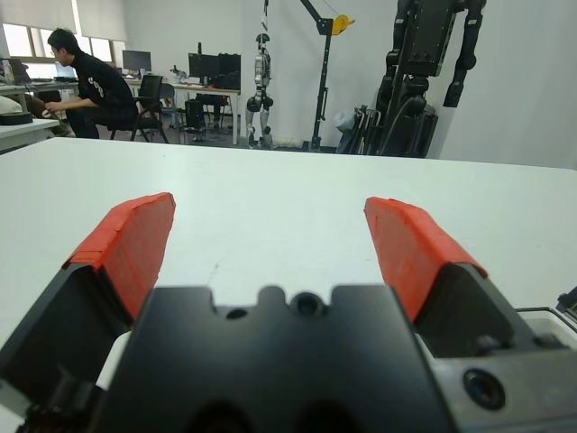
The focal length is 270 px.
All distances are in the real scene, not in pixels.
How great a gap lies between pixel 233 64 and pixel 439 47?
2304 millimetres

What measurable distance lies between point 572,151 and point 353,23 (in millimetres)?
2177

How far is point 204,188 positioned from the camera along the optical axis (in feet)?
1.395

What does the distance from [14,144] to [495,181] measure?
1.159 m

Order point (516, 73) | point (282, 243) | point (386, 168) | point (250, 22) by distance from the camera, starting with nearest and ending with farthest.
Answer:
point (282, 243) < point (386, 168) < point (516, 73) < point (250, 22)

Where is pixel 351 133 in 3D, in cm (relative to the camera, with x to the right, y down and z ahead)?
(64.4, -75.1, 219.4)

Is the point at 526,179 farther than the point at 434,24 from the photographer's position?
No

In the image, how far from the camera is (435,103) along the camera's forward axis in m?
2.108

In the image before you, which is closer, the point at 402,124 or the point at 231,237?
the point at 231,237

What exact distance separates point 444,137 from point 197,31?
10.066ft

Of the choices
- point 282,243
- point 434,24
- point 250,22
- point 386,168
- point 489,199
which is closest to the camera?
point 282,243

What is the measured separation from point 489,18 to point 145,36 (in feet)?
12.102

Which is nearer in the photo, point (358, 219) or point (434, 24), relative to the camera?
point (358, 219)

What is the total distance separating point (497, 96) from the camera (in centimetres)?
210.7

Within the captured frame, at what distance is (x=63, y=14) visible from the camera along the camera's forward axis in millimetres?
3187

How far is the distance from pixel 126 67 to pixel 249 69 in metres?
1.875

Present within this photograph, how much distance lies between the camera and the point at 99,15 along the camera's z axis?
11.459 ft

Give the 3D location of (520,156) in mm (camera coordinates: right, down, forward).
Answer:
(2087, -581, 2236)

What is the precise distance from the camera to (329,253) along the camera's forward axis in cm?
28.8

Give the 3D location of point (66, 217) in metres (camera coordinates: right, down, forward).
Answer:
(-0.248, -0.010, 0.327)

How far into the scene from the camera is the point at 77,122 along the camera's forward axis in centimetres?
207.9

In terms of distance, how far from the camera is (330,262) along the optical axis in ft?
0.900

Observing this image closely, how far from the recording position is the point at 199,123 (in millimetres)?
3543
